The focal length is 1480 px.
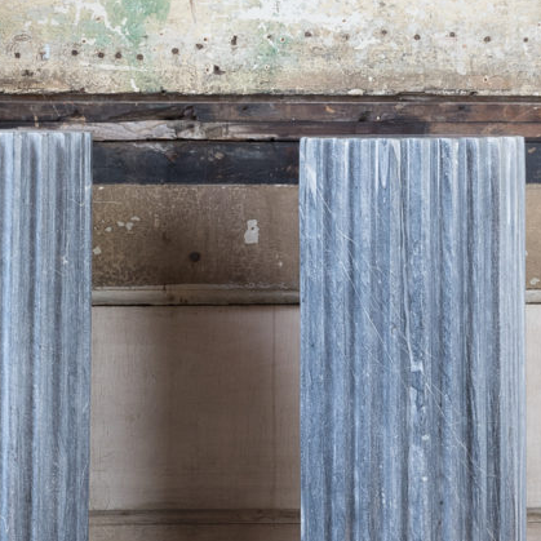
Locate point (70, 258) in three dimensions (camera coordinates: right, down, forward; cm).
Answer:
(-35, -2, 256)

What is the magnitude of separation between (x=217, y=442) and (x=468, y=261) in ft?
2.39

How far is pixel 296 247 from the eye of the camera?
2985 millimetres

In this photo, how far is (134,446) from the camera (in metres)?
2.96

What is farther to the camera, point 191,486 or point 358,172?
point 191,486

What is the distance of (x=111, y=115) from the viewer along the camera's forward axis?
295 centimetres

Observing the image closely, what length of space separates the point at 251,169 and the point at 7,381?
74 cm

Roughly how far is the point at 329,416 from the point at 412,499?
0.20m

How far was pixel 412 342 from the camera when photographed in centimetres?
249

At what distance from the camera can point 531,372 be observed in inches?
118

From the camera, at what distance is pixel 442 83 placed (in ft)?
9.77

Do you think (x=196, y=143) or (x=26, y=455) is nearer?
(x=26, y=455)

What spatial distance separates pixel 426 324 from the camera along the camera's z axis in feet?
8.19

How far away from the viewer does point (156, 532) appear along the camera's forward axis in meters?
2.93

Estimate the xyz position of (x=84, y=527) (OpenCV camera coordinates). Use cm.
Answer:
(-33, 46, 261)

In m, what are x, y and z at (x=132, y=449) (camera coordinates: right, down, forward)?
(-0.28, 0.36, 2.96)

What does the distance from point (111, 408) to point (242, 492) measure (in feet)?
1.02

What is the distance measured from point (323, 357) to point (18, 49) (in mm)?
923

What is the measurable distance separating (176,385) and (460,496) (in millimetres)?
707

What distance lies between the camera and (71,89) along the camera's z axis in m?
2.94
